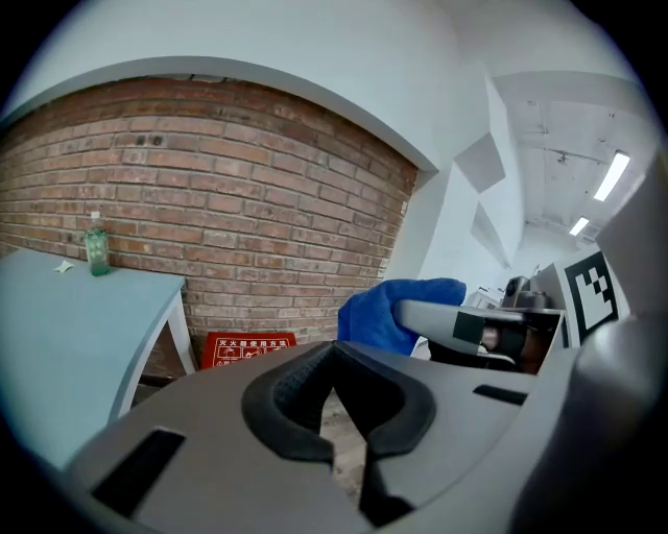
Find the distance between the spot at pixel (452, 247) and the camera.
A. 80.4 inches B. 48.9 inches C. 29.8 inches
C.
The spot at pixel (231, 217) — depth?
A. 32.3 inches B. 10.0 inches C. 18.0 inches
C.
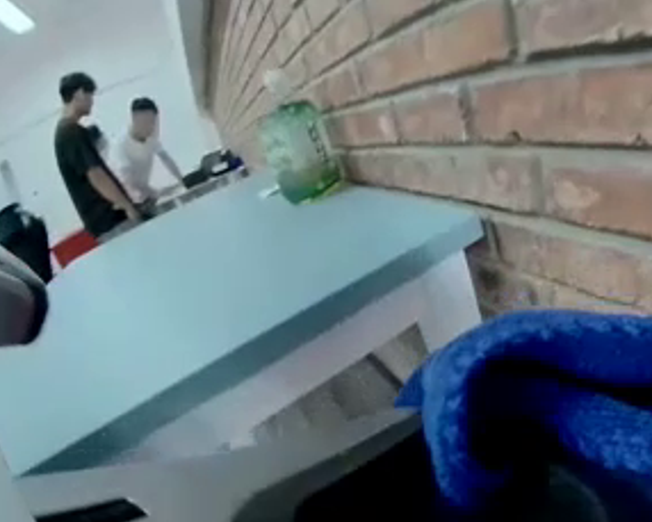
Find the distance between the spot at pixel (443, 199) and the camera.
A. 26.1 inches B. 13.7 inches
B.
The spot at pixel (308, 327) — depth?
A. 3.6 inches B. 10.0 inches C. 6.0 inches
B.
